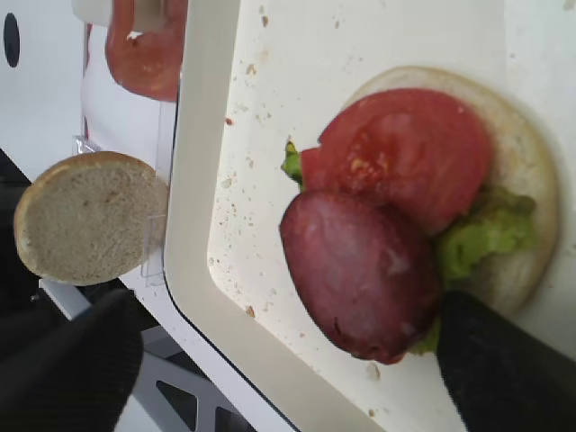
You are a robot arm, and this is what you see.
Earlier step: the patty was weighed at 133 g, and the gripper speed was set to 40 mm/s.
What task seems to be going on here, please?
Assembling a burger
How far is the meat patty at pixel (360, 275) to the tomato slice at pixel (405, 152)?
About 3.9 centimeters.
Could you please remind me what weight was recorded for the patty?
The patty was recorded as weighing 133 g.
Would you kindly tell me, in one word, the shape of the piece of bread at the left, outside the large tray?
Round
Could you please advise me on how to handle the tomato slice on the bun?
Grip it gently by its edges so that it doesn't get squashed or torn.
